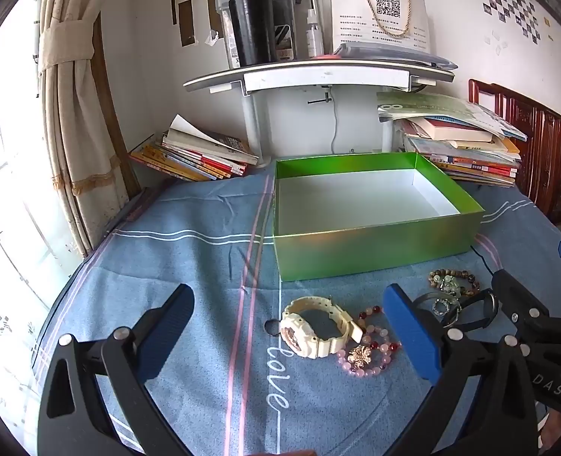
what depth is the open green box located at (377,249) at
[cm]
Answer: 24.1 cm
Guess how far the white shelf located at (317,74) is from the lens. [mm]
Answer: 266 mm
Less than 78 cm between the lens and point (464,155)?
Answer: Yes
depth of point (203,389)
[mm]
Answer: 173 mm
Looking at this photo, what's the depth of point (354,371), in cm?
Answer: 17.2 cm
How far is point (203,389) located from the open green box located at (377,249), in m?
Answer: 0.234 m
